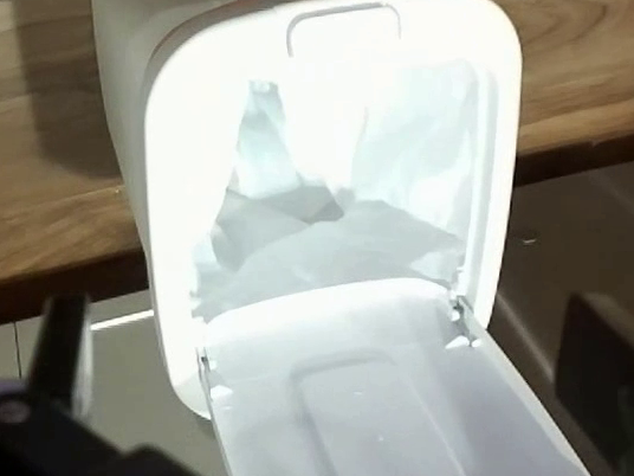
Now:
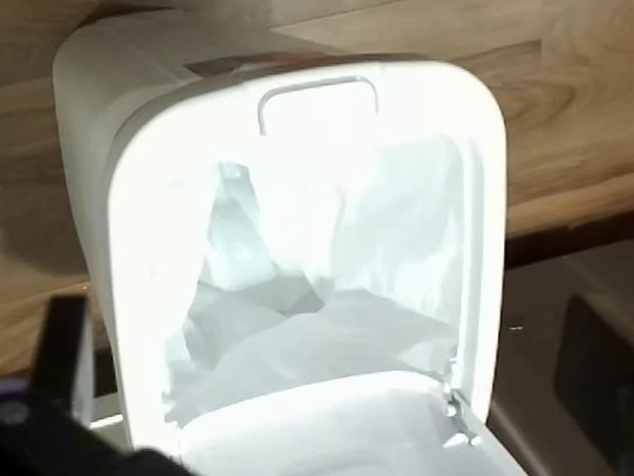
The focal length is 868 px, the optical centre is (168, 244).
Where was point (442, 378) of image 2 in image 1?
[450, 285]
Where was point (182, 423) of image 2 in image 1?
[207, 318]
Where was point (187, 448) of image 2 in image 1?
[211, 342]
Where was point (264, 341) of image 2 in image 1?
[285, 247]
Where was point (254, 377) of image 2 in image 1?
[275, 279]
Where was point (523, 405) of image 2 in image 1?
[529, 314]
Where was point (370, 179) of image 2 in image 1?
[393, 96]
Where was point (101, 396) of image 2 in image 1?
[130, 293]
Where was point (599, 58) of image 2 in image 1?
out of view
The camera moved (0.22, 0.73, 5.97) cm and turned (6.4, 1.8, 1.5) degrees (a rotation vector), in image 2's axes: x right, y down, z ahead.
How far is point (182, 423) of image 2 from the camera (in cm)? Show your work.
In image 1: (207, 318)
Lens distortion: small
Corrected for the turn = (207, 318) rotated by (-6.4, -1.8, -1.5) degrees = (183, 416)
Shift in y = 416 - 423 = -7 px, too small to triangulate
Depth ≈ 73.6 cm
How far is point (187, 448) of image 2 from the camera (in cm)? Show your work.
In image 1: (211, 342)
Lens distortion: small
Corrected for the turn = (211, 342) rotated by (-6.4, -1.8, -1.5) degrees = (188, 441)
Shift in y = 441 - 448 = -7 px, too small to triangulate
Depth ≈ 72.9 cm
